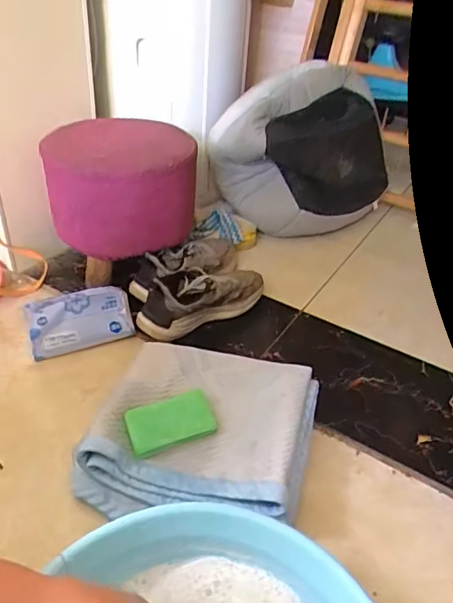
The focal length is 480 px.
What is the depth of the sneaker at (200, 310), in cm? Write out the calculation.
Edges: (136, 315), (264, 287)
Actual size across the line of sight ≈ 24.7 cm
Size in the image = √((264 − 136)² + (315 − 287)²) = 131 px
Depth = focal length × actual size / size in the image = 480 × 24.7 / 131 = 90.5 cm
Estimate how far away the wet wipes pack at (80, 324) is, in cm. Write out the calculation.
Edges: (28, 333), (130, 307)
Actual size across the line of sight ≈ 18.4 cm
Size in the image = √((130 − 28)² + (333 − 307)²) = 105 px
Depth = focal length × actual size / size in the image = 480 × 18.4 / 105 = 84.1 cm
